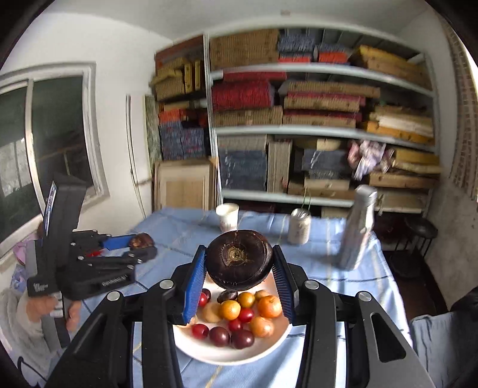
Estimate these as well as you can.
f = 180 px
[request] The can at pixel (x=301, y=218) length?
[reply] about 0.106 m
[request] Tell me how far it is between the metal bottle at pixel (x=359, y=225) and the white plate at pixel (x=203, y=350).
[reply] about 0.404 m
[request] Estimate how far the can at pixel (x=301, y=218) lies from the paper cup at pixel (x=228, y=212) in the physical scene.
[reply] about 0.230 m
[request] Given the paper cup and the metal bottle at pixel (x=359, y=225), return the one closer to the camera.
[reply] the metal bottle
